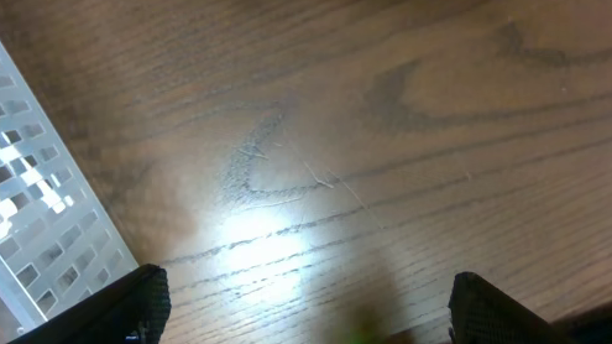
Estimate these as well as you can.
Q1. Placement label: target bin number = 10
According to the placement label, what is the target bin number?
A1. The target bin number is 10.

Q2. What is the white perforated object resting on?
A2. The white perforated object is resting on the wooden tabletop.

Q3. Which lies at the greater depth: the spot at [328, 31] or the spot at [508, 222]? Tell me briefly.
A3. It's the spot at [508, 222].

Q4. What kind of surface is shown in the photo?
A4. The photo shows a brown wooden surface with visible grain.

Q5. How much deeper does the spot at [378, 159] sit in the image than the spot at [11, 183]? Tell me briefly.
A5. I'd say 5.8cm.

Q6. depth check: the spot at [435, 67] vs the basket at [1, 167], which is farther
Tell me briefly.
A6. The spot at [435, 67] is more distant.

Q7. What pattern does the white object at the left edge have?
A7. A grid of rectangular holes

